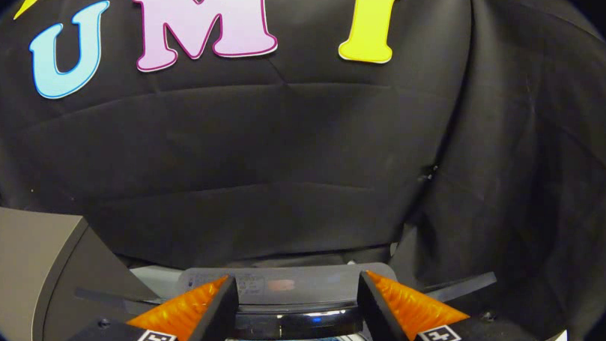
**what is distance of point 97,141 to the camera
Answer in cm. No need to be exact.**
~54 cm

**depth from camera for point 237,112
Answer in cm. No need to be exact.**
~60 cm

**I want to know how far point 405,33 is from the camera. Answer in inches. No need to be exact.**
~21 in

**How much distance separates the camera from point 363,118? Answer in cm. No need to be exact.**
~67 cm

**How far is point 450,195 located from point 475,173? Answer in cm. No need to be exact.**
~14 cm

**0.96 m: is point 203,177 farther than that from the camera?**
Nope

